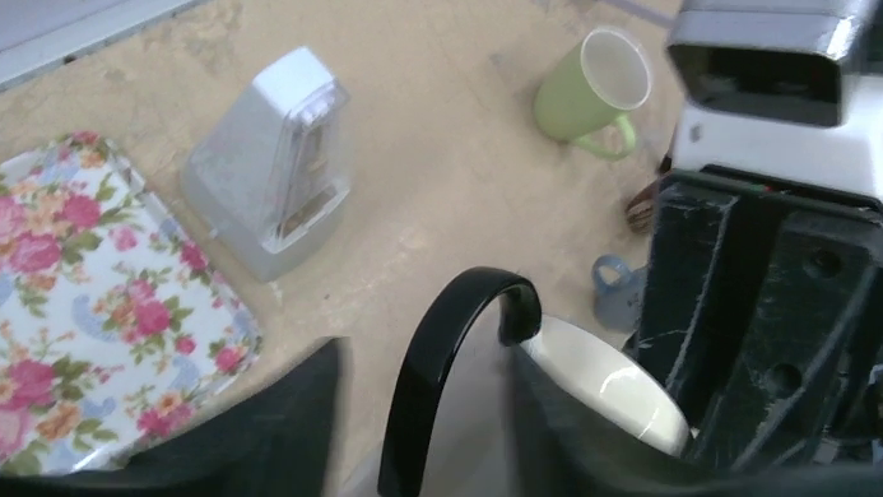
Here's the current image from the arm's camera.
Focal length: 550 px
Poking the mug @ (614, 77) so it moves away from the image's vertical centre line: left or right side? left
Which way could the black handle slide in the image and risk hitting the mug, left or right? right
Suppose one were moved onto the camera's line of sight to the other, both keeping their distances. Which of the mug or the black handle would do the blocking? the black handle
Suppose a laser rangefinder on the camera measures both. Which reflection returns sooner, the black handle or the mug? the black handle
